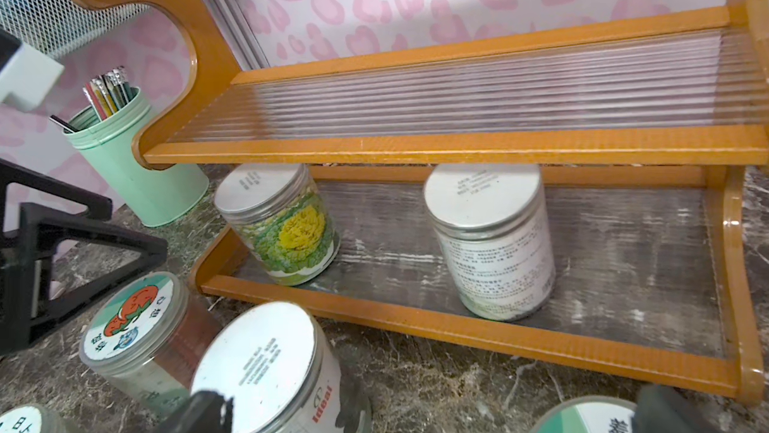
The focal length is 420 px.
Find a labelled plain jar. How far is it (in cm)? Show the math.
Position in the image: (486, 204)
Endpoints: (441, 247), (548, 232)
Size in pixels = √((548 - 441)² + (247 - 232)²) = 108 px
Physical size ≈ 7.6 cm
Distance = focal length × physical size / size in pixels = 420 × 7.6 / 108 = 29.6 cm
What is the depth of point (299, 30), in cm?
78.2
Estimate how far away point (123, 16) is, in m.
0.628
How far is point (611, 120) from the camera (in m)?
0.253
